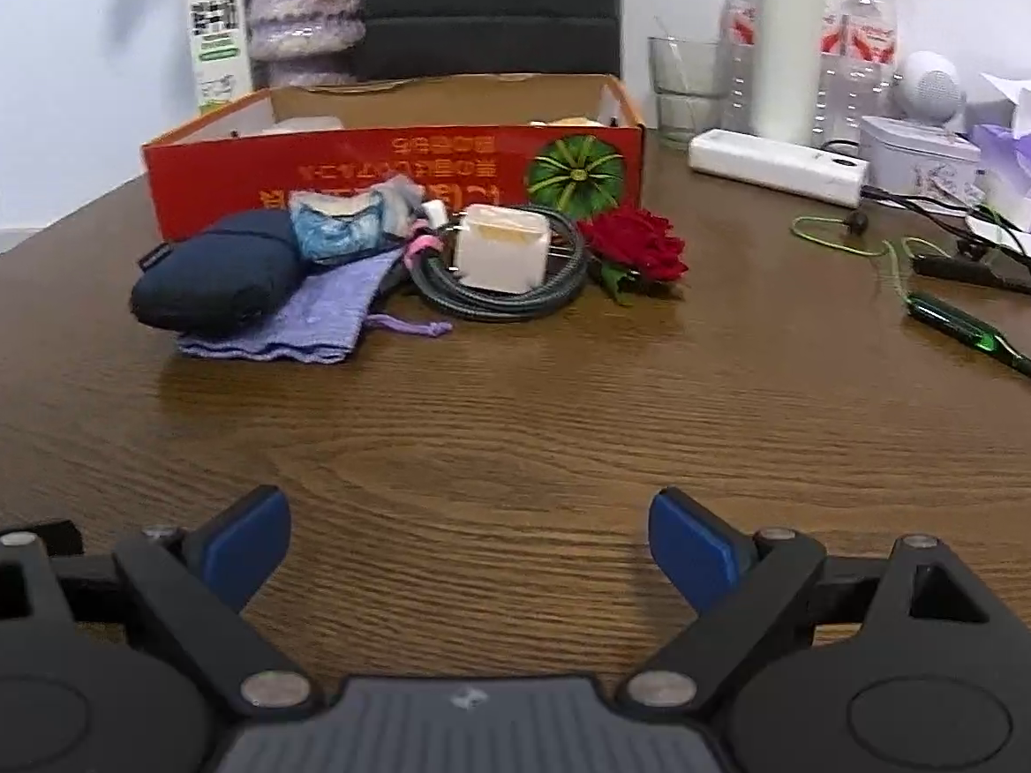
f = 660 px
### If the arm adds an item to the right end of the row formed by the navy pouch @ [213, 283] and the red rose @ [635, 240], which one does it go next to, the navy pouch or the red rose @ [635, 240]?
the red rose

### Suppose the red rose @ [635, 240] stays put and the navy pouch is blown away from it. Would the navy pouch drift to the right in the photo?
no

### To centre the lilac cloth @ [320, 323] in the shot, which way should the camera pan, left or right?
left

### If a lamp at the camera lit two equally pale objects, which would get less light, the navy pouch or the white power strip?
the white power strip

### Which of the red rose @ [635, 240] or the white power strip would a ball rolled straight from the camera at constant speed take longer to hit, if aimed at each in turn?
the white power strip

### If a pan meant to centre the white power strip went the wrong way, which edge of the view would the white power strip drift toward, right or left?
right

